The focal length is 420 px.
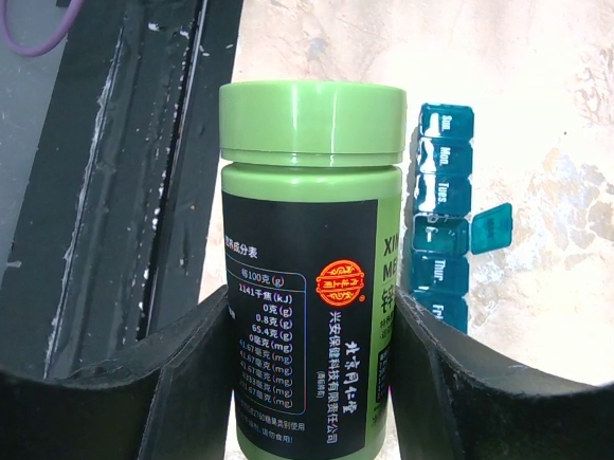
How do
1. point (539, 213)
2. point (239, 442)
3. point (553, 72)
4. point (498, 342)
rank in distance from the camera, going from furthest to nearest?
point (553, 72) > point (539, 213) > point (498, 342) > point (239, 442)

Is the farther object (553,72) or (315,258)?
(553,72)

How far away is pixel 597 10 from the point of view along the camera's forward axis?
35.0 centimetres

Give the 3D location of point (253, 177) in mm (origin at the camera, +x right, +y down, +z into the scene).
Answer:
(-12, -12, 97)

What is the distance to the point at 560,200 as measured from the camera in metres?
0.309

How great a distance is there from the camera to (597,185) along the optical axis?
310 millimetres

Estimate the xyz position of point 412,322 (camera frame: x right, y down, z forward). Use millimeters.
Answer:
(28, 24, 108)

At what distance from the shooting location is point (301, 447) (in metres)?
0.109

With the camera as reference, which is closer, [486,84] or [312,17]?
[486,84]

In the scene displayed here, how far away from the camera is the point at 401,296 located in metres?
0.127

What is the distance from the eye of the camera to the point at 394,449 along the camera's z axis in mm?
274

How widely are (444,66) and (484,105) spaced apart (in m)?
0.047

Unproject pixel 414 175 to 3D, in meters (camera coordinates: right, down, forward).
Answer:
(0.079, -0.040, 0.306)

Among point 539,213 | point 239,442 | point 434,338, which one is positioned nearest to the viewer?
point 434,338

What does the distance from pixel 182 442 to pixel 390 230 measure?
67 millimetres

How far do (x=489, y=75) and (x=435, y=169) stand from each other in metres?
0.110

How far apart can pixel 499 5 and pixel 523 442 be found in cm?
40.0

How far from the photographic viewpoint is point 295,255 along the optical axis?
9.8cm

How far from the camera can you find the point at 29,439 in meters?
0.042

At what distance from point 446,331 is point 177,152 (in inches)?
11.64

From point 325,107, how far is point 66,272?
0.980 ft

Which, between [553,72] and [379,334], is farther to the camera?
[553,72]

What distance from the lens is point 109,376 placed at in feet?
0.222
